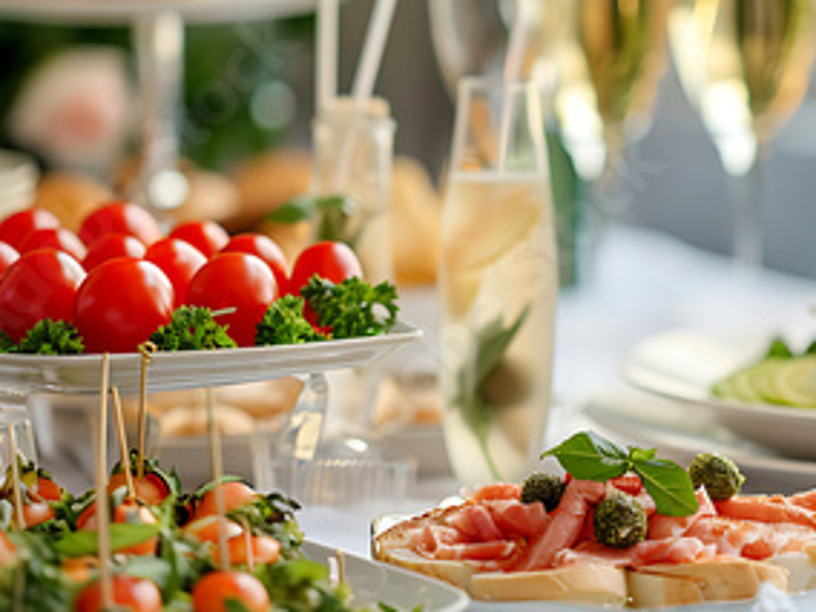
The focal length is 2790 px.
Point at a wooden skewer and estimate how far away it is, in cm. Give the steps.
Location: (102, 489)
Edges: (104, 354), (107, 607)
Size in the image = √((107 − 104)² + (607 − 354)²) = 253 px
Actual size ≈ 7.9 cm
Depth = focal length × actual size ÷ size in the image = 2790 × 7.9 ÷ 253 = 87.1 cm
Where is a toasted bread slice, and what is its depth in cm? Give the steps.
Location: (702, 581)
Edges: (630, 587), (788, 573)
Size in the image = √((788 − 630)² + (587 − 573)²) = 159 px
Actual size ≈ 5.4 cm
Depth = focal length × actual size ÷ size in the image = 2790 × 5.4 ÷ 159 = 94.8 cm
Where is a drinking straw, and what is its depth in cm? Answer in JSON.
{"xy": [383, 12], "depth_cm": 130.9}
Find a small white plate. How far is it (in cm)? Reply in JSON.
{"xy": [153, 4], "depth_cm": 176.7}
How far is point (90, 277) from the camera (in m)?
1.009
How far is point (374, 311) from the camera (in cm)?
105.3
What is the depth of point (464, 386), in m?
1.185
